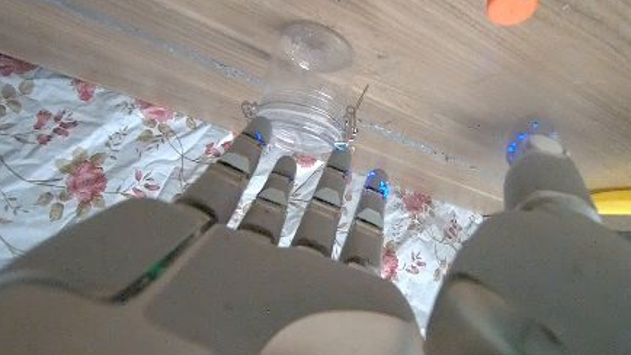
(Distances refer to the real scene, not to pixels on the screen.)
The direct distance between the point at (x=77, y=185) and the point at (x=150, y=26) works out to 0.34 m.
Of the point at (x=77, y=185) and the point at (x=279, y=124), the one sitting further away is the point at (x=77, y=185).
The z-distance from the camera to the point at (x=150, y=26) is 0.34 m.
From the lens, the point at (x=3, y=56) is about 0.54 m away.
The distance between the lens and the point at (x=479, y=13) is 0.21 m.
